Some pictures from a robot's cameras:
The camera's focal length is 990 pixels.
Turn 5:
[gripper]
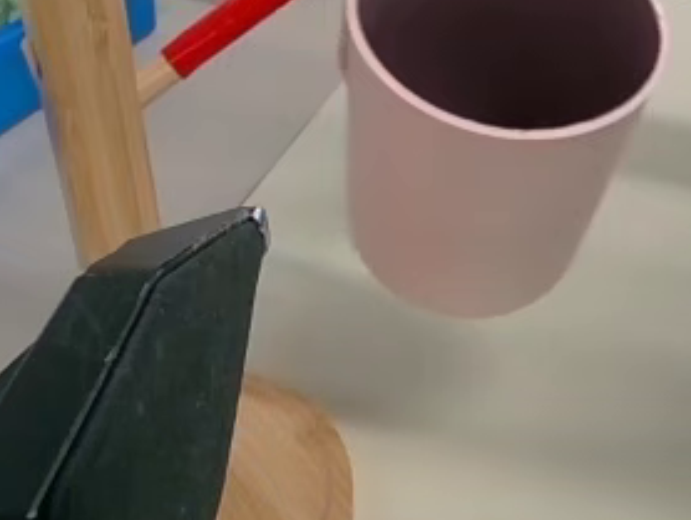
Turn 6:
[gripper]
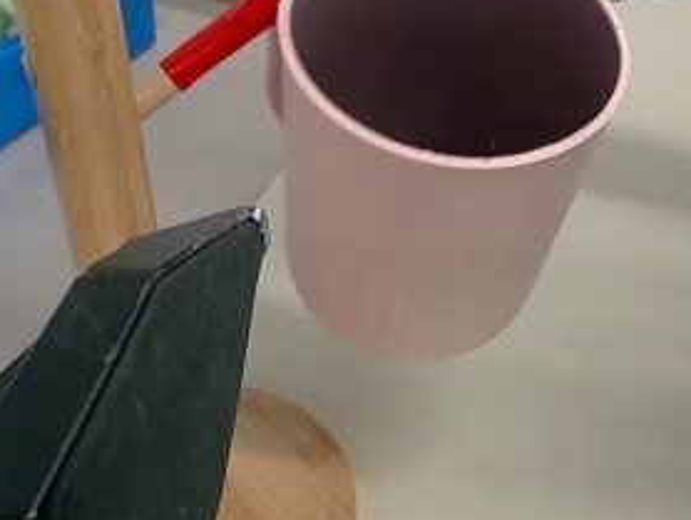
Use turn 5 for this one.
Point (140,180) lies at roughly 278 mm from the camera.
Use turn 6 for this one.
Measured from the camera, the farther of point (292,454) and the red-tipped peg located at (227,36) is point (292,454).
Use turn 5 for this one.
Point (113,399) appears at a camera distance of 71 mm.
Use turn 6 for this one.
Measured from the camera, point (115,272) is 83 mm away.
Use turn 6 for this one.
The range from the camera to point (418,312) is 275 mm.
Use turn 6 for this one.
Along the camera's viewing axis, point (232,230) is 96 mm out.
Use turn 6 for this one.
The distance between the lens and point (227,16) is 264 mm.
